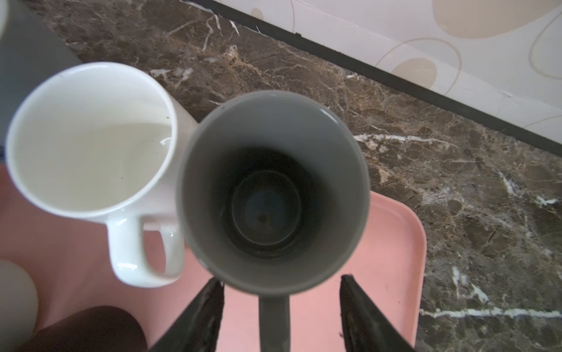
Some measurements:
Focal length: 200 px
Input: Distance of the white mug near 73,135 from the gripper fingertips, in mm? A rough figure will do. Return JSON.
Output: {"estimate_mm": 146}
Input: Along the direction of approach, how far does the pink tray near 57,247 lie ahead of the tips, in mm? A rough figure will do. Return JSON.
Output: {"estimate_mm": 61}
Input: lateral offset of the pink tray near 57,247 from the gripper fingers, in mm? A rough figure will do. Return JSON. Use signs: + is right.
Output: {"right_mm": -186}
